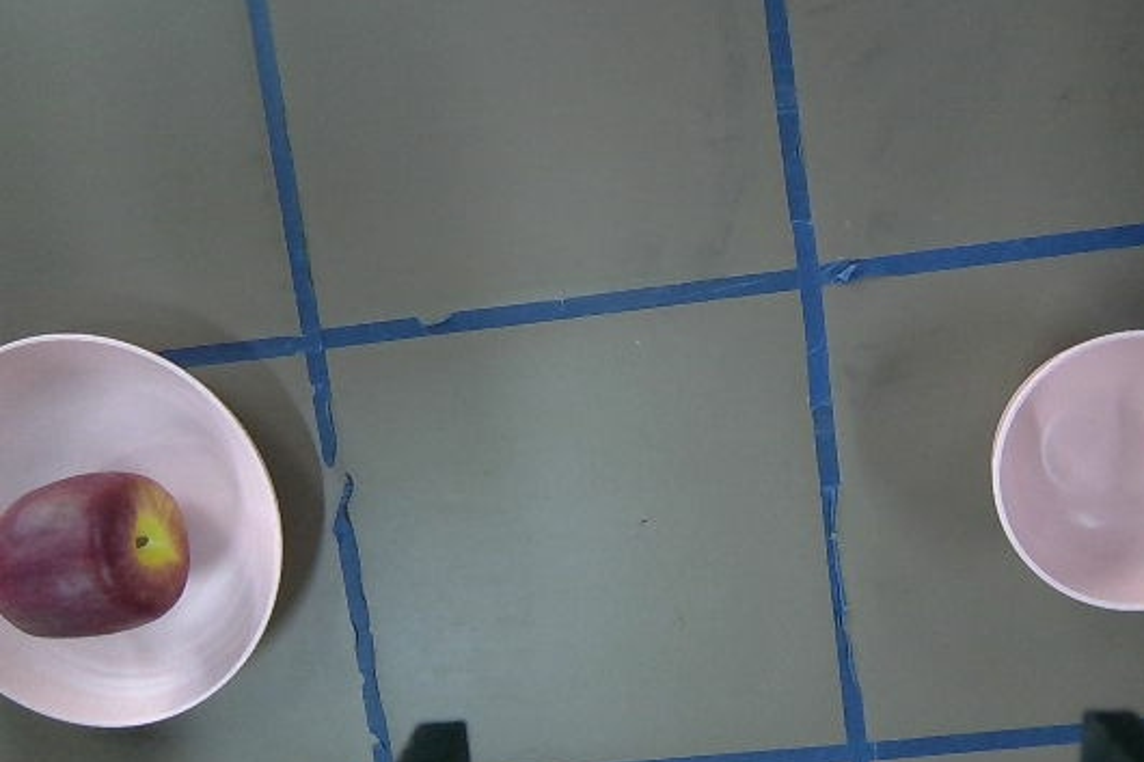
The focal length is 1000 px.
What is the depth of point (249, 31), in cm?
47.1
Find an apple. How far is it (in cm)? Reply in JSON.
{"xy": [93, 553], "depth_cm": 42.9}
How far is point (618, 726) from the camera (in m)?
0.50
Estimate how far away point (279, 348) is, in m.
0.49
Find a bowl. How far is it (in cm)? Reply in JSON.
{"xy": [1138, 469], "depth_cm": 46.5}
